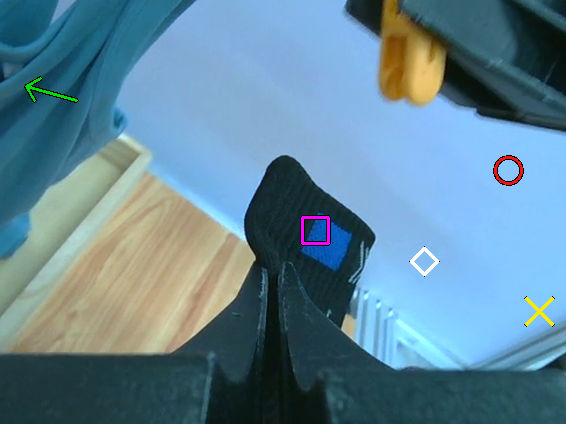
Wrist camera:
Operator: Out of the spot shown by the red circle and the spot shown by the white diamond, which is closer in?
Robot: the spot shown by the red circle
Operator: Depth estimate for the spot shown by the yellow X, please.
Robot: 766mm
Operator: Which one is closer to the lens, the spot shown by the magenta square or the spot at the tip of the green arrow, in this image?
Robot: the spot shown by the magenta square
